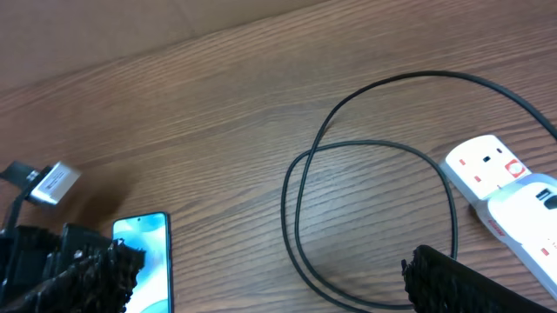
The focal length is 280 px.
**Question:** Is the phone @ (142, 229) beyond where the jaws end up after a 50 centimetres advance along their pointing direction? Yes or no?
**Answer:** No

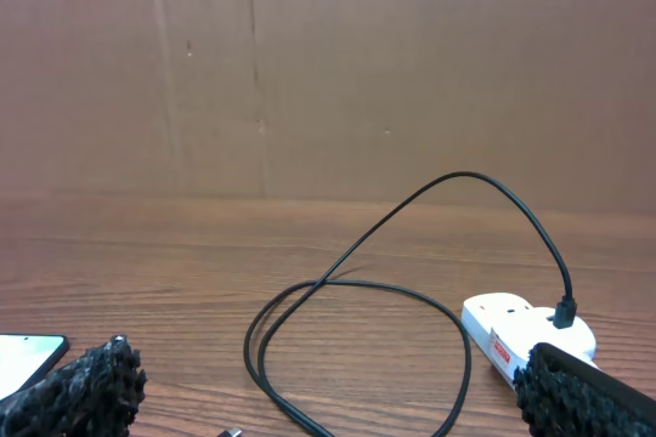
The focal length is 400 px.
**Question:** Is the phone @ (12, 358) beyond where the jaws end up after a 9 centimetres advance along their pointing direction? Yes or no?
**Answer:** Yes

